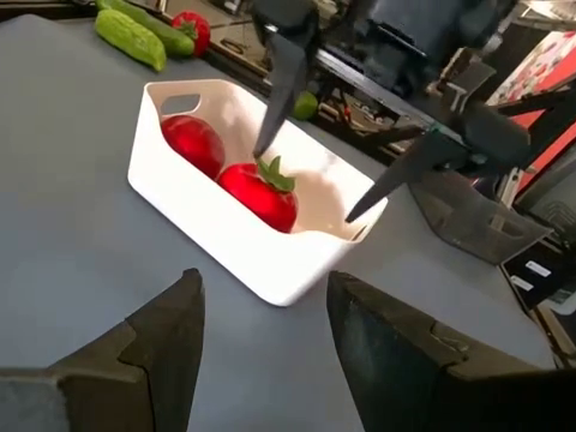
To find the red tomato at pixel (190, 136) in a copy of this photo flipped top-to-bottom, should you look on the left or right? -> left
If someone wants to set a spoon beside the red tomato at pixel (190, 136) on the side opposite the gripper, which side, left or right, in the camera's view should they use? -> left
